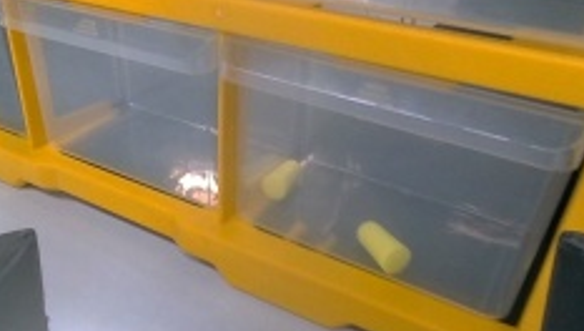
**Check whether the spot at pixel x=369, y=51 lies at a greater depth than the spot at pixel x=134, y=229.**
No.

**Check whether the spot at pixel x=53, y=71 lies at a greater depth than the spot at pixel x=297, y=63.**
Yes.

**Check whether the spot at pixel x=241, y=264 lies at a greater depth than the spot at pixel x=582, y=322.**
Yes.

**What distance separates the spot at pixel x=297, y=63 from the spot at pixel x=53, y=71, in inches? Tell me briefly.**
5.3 in

